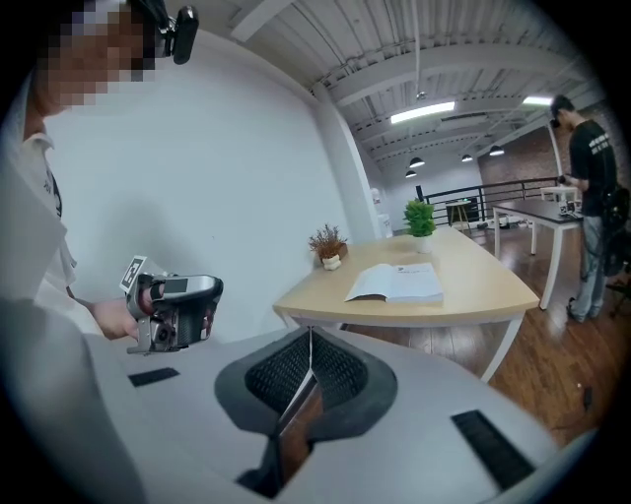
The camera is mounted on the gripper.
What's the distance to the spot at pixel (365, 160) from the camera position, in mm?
3660 mm.
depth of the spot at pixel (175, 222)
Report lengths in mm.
416 mm.
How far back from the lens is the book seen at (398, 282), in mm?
515 mm.
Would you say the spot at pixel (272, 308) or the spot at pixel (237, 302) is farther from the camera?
The spot at pixel (272, 308).
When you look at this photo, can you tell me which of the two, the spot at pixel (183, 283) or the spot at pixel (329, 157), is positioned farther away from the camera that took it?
The spot at pixel (329, 157).
